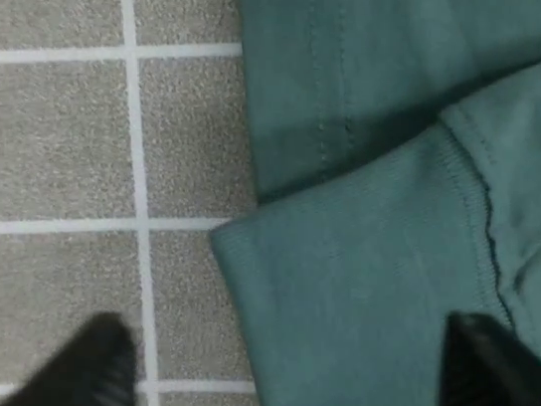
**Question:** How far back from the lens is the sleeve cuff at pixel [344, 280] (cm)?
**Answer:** ~20.7 cm

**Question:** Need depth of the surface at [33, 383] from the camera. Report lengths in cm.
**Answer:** ~9.5 cm

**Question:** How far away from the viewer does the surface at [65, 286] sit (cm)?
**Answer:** ~21.2 cm

